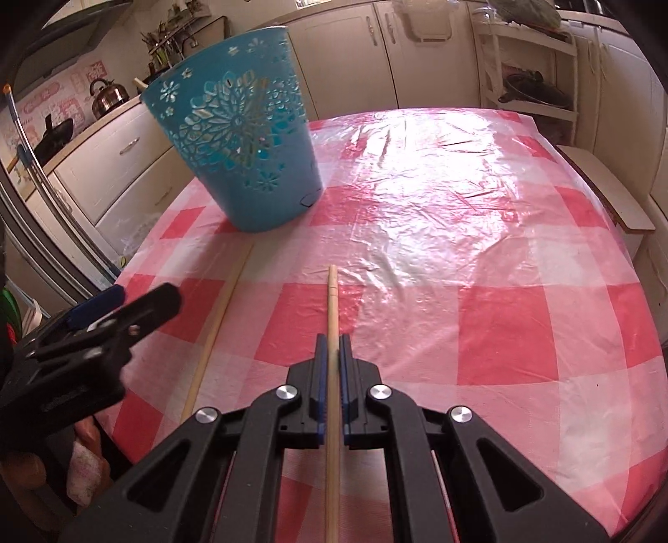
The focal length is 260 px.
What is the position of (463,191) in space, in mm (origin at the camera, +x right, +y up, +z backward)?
(106, 72, -183)

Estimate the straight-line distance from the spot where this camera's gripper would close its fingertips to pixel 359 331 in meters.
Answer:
0.016

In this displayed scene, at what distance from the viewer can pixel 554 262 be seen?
11.9cm

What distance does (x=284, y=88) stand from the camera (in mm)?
144

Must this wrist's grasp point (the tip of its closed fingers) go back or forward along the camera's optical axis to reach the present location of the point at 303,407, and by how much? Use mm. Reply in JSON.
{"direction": "back", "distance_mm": 54}

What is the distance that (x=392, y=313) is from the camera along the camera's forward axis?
0.448ft

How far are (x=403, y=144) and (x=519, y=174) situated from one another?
0.442 feet

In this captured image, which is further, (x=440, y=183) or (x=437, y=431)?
(x=440, y=183)

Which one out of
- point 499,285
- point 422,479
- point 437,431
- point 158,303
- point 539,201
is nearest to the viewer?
point 422,479

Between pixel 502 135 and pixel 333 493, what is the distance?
0.366 metres

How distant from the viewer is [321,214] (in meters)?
0.212

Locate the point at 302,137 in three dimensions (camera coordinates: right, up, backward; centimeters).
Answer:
(-2.5, 11.4, -18.1)

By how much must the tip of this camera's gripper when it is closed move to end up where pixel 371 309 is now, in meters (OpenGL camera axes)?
(0.020, 0.020, -0.013)

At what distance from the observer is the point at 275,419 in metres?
0.065

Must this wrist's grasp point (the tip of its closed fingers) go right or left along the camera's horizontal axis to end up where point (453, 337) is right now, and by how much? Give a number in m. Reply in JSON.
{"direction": "right", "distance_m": 0.059}

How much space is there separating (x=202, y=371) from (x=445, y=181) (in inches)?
9.37

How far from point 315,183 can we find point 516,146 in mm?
235

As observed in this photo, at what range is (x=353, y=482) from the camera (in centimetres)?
8.6

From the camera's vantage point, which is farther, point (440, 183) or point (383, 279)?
point (440, 183)

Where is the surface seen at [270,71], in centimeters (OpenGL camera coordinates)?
(-4.3, 14.0, -12.7)

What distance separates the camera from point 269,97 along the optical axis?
5.46 inches

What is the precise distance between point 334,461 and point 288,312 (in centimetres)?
9.3

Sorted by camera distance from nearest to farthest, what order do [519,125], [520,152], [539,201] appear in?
[539,201], [520,152], [519,125]

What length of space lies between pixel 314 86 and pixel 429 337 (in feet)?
3.880

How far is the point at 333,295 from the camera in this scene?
152mm

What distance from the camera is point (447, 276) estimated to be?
0.462 ft
